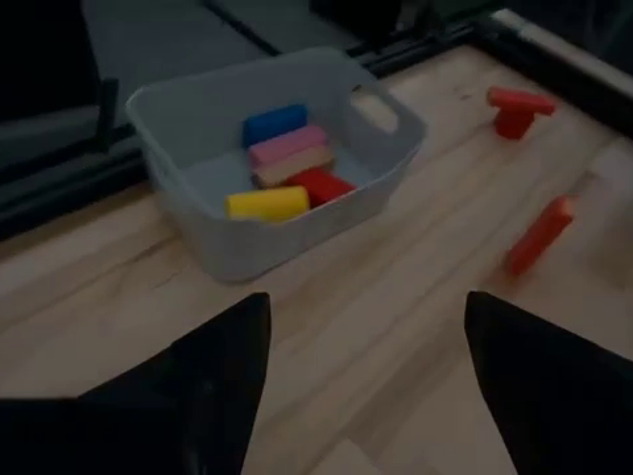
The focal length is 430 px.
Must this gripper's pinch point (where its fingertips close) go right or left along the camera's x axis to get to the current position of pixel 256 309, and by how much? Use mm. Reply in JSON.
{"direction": "left", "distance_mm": 27}

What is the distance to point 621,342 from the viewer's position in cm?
33.3

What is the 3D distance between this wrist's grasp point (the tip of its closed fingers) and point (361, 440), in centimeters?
18.3

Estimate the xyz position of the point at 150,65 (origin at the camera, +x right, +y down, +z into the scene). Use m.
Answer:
(-0.739, -0.769, 1.934)

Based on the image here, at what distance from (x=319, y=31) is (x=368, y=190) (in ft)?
7.735

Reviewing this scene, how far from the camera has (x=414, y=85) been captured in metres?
0.528

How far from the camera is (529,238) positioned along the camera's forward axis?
339 mm

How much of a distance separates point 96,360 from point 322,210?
0.171 m

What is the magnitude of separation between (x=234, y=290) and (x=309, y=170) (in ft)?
0.401

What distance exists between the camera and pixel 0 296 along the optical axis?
28.0cm

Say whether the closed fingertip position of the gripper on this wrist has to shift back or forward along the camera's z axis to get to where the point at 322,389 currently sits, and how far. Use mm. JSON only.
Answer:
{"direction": "forward", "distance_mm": 165}

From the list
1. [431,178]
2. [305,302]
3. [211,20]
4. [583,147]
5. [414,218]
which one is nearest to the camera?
[305,302]

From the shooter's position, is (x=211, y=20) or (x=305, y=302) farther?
(x=211, y=20)

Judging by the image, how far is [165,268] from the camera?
1.022 ft

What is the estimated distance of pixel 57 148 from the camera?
1510 millimetres

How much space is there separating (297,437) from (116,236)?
195 millimetres

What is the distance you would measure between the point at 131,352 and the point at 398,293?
192 millimetres

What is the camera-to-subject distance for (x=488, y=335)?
9.2 cm

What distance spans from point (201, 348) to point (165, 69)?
2.115 meters

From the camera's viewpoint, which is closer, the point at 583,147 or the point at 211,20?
the point at 583,147

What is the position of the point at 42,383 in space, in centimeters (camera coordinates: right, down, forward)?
(-15.9, 8.5, 25.1)

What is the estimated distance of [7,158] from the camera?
4.769ft

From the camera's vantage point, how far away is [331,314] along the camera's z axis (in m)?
0.309

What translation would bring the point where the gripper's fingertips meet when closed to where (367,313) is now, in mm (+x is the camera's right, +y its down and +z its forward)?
(23, 36, 206)

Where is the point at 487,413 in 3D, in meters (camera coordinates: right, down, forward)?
(0.115, 0.119, 0.280)

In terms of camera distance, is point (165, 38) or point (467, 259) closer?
point (467, 259)

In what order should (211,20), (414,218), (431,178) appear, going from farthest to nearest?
(211,20) → (431,178) → (414,218)
